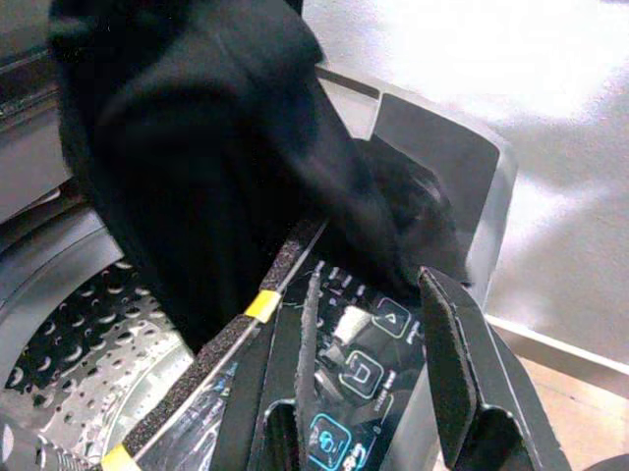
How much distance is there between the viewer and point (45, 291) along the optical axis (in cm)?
41.8

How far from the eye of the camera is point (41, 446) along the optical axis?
1.385 feet

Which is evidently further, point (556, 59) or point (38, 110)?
point (556, 59)

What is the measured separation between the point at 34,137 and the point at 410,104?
0.31 meters

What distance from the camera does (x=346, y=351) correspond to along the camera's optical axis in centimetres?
16.1

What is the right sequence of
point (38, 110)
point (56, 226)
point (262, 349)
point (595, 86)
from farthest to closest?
point (595, 86)
point (56, 226)
point (38, 110)
point (262, 349)

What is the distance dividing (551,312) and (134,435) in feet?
3.04

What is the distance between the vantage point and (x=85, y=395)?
0.53 m

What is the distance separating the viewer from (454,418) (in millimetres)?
76

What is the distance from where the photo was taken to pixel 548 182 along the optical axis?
0.67m

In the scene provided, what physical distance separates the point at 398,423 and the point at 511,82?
61.3cm

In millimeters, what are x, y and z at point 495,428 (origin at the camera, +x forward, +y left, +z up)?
(67, -30, -33)

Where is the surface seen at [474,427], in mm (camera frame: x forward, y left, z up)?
(70, -27, -34)

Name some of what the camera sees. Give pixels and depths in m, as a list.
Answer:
- perforated steel drum (69, 364): 0.501 m
- control panel (358, 368): 0.158 m

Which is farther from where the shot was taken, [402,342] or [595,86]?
[595,86]

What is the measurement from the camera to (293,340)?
0.08 m

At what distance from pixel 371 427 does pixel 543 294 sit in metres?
0.82

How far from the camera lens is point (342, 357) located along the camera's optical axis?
159 mm
